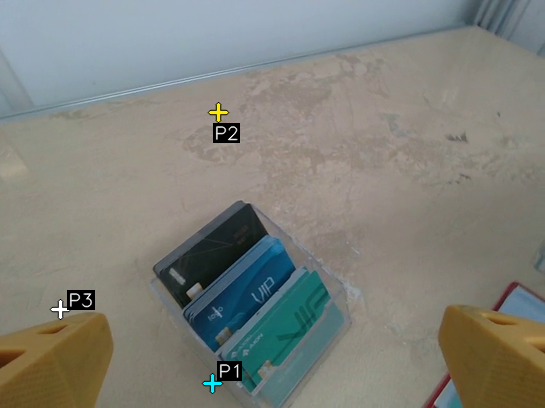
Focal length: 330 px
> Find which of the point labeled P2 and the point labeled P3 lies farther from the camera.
point labeled P2
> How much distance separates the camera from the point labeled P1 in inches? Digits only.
9.7
